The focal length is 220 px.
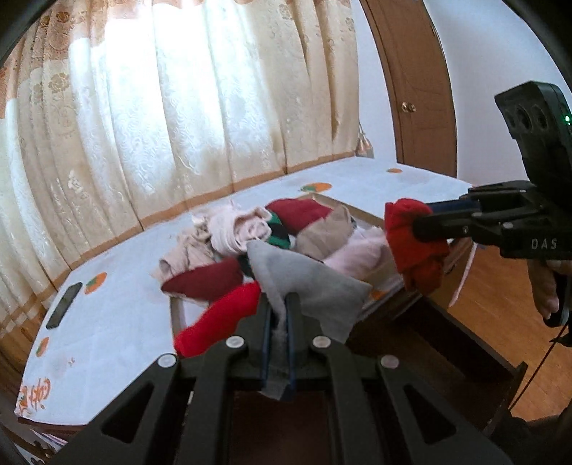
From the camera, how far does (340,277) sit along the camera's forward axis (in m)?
0.130

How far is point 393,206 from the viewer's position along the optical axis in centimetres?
14.7

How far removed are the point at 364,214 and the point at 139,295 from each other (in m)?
0.400

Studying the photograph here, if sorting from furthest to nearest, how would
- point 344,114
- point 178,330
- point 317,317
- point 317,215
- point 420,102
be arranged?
1. point 420,102
2. point 344,114
3. point 317,215
4. point 178,330
5. point 317,317

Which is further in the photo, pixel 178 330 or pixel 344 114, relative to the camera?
pixel 344 114

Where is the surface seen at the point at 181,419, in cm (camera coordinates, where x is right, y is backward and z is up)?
(-3.5, -4.8, -6.3)

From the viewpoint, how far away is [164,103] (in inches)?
18.07

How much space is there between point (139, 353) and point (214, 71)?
2.240ft

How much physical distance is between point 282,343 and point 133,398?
0.239ft

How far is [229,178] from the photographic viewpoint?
664 mm

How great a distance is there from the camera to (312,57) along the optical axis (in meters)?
0.567

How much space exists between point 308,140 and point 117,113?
611 mm

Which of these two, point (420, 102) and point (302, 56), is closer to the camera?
point (302, 56)

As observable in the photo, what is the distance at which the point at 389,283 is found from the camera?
0.740ft

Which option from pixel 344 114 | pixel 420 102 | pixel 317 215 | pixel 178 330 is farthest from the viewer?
pixel 420 102

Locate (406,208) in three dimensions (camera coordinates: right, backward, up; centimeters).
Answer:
(8.5, -13.9, 1.8)

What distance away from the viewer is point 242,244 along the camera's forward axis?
10.25 inches

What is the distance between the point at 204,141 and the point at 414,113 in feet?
3.624

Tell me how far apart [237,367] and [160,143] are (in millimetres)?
633

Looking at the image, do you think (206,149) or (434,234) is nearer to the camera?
(434,234)

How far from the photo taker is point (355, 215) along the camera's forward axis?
0.359 meters

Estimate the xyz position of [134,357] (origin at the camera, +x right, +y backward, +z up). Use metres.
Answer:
(-0.187, -0.192, -0.153)

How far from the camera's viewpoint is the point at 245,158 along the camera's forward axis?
0.651 m
